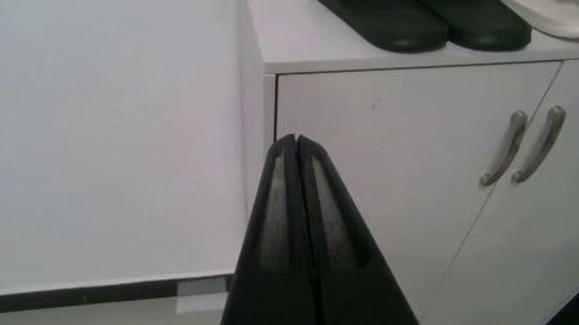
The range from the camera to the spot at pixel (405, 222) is 19.8 in.
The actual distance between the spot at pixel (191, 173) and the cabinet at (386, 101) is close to 19.8 in.
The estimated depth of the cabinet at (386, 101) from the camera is 14.5 in.
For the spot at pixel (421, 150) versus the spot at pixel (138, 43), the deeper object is the spot at pixel (138, 43).
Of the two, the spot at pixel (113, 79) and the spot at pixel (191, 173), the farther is the spot at pixel (191, 173).
